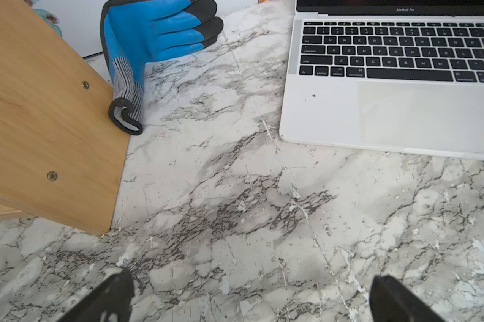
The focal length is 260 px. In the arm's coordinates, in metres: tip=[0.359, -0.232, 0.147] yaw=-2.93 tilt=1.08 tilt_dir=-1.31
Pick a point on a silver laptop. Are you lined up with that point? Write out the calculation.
Silver laptop: at (427, 67)
Going straight down, the gripper lands at: (264, 310)
Offset right in the image ≈ 0.203 m
Offset up in the image ≈ 0.229 m
Image right, in the arm's axes = (cos(yaw), sin(yaw)) = (cos(-2.93), sin(-2.93)) = (-0.978, -0.210)
Image up, in the arm's axes = (-sin(yaw), cos(yaw)) = (0.210, -0.978)
Move = offset right × image right + offset up × image up = 0.203 × (-0.978, -0.210) + 0.229 × (0.210, -0.978) = (-0.150, -0.267) m
New position = tip + move = (0.359, -0.232) + (-0.150, -0.267) = (0.209, -0.499) m
Distance to move = √((-0.150)² + (-0.267)²) = 0.306 m
Lined up (within 0.02 m)? 0.306 ≥ 0.02, so no
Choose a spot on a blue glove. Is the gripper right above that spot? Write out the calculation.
Blue glove: at (156, 25)
Going straight down, the gripper lands at: (264, 310)
Offset right in the image ≈ -0.127 m
Offset up in the image ≈ 0.291 m
Image right, in the arm's axes = (cos(yaw), sin(yaw)) = (cos(-2.93), sin(-2.93)) = (-0.978, -0.210)
Image up, in the arm's axes = (-sin(yaw), cos(yaw)) = (0.210, -0.978)
Move = offset right × image right + offset up × image up = -0.127 × (-0.978, -0.210) + 0.291 × (0.210, -0.978) = (0.185, -0.258) m
New position = tip + move = (0.359, -0.232) + (0.185, -0.258) = (0.544, -0.490) m
Distance to move = √(0.185² + (-0.258)²) = 0.317 m
Lined up (within 0.02 m)? 0.317 ≥ 0.02, so no
